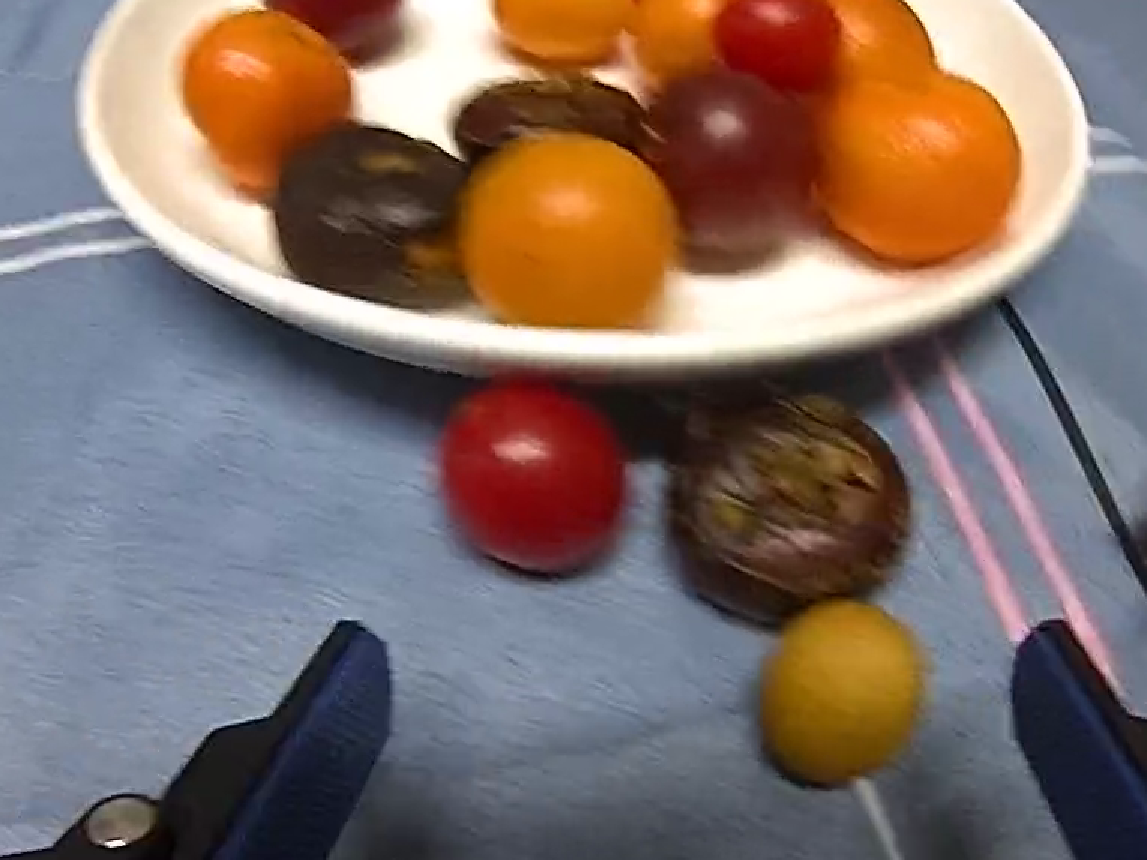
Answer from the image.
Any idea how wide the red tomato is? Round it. 3 cm
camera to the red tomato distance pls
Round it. 14 cm
